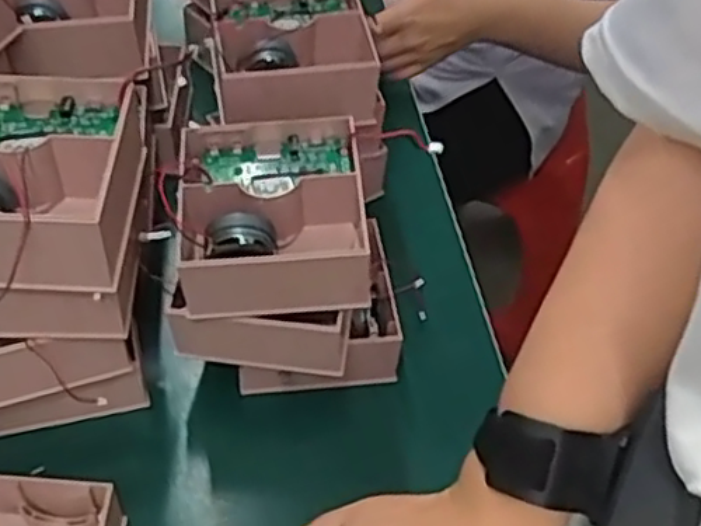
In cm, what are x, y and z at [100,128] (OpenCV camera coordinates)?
(-12.9, -6.9, 42.8)

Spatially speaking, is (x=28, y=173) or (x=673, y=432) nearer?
(x=673, y=432)

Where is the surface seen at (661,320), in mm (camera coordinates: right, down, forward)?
(130, 24, 369)

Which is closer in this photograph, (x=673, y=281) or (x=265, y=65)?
(x=673, y=281)

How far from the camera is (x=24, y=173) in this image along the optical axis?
1.292 feet

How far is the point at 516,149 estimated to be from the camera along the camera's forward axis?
39.11 inches

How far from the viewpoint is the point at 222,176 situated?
49.5 cm

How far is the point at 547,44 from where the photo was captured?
71.9cm

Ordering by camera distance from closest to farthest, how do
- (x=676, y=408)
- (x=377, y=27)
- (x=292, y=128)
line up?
1. (x=676, y=408)
2. (x=292, y=128)
3. (x=377, y=27)

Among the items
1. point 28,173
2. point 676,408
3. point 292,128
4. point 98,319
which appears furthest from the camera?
point 292,128

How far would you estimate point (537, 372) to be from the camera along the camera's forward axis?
391 mm

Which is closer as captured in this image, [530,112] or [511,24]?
[511,24]

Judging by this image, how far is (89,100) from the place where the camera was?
1.414 ft

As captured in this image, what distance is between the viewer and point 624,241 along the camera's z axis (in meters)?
0.374

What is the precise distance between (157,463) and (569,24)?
0.475 metres

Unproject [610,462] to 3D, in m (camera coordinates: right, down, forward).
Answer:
(0.110, 0.085, 0.372)

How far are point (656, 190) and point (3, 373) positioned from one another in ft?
1.106

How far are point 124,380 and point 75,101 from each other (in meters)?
0.170

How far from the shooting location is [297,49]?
545 millimetres

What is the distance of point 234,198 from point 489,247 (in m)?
1.099

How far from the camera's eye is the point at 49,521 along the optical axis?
1.550ft

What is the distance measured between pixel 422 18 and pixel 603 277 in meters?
0.356

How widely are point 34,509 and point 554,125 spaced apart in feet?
2.322
